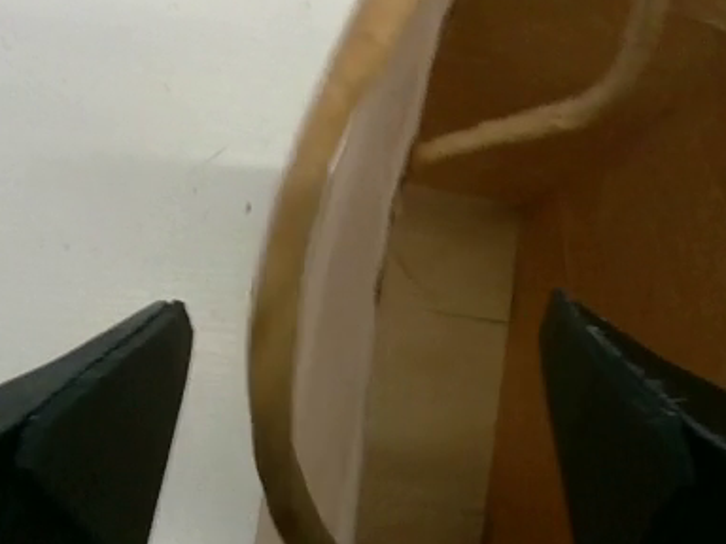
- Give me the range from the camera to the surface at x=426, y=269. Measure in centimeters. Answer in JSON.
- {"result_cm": 43.9}
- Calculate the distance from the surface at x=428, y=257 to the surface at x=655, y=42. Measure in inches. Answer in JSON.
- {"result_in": 8.9}
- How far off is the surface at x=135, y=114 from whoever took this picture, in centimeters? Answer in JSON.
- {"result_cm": 44.1}
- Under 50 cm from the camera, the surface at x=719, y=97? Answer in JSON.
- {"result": true}
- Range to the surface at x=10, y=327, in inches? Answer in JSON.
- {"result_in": 16.3}
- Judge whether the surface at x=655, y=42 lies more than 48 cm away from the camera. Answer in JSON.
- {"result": false}
